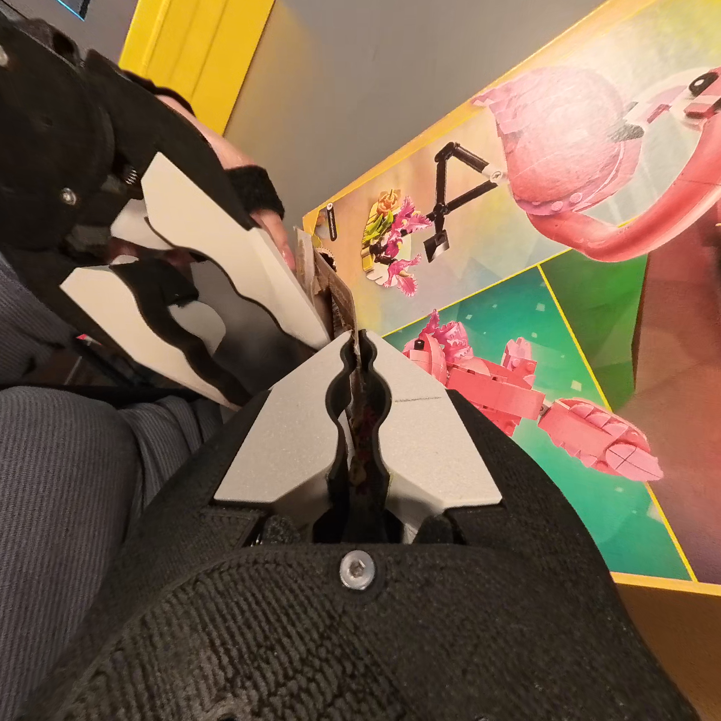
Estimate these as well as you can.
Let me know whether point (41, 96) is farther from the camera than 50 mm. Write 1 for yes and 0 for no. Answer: 1
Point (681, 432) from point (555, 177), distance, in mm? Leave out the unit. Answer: 94
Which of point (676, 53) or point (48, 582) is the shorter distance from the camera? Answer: point (676, 53)
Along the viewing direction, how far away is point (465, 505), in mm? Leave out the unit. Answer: 64
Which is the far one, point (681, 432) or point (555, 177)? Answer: point (555, 177)
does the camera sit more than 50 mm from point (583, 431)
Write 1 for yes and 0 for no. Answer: 1
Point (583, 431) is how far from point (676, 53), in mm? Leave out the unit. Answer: 124
